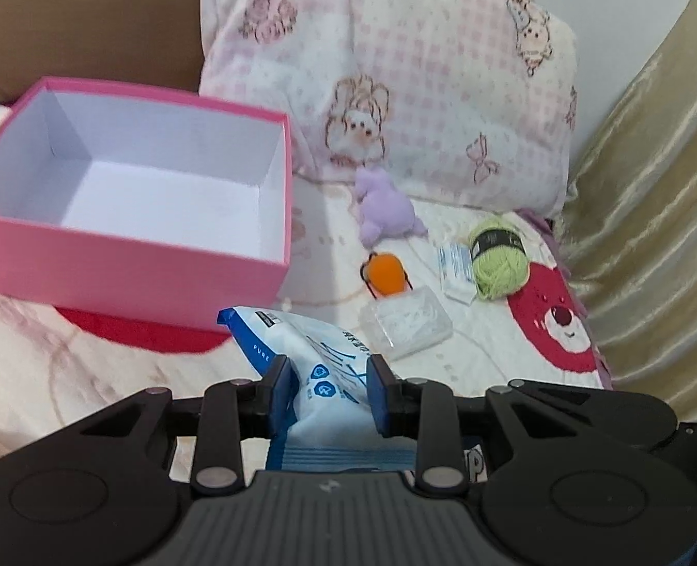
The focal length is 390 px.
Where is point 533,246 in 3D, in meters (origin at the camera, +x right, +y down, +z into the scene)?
(0.333, -0.064, 0.628)

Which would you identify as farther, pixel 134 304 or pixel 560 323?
pixel 560 323

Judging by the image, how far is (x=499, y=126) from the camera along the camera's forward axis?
546mm

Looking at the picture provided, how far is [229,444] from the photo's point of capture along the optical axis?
6.9 cm

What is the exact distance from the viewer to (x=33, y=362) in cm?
23.3

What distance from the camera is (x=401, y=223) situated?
1.600ft

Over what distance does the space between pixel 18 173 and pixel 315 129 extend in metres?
0.362

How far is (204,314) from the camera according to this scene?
0.307m

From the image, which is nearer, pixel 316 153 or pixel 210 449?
pixel 210 449

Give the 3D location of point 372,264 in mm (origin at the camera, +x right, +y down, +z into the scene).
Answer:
(27, -21, 435)

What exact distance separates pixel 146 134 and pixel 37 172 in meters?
0.144

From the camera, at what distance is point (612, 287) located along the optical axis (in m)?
0.778

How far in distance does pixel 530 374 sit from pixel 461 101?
0.399 metres

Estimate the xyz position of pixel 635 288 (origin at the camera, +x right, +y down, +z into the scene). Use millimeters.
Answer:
(660, 18, 696)

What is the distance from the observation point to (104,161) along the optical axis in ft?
1.241

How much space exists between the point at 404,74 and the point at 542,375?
1.461 feet

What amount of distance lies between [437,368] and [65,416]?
0.365 m

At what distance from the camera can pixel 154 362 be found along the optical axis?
11.37 inches

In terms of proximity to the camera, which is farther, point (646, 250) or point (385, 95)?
point (646, 250)

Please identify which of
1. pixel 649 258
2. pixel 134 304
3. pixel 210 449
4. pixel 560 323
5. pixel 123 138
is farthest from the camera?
pixel 649 258

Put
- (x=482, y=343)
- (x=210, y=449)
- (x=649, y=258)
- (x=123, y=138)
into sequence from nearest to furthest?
(x=210, y=449), (x=123, y=138), (x=482, y=343), (x=649, y=258)

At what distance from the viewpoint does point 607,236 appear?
2.737 feet

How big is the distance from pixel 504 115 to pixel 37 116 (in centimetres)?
64.7
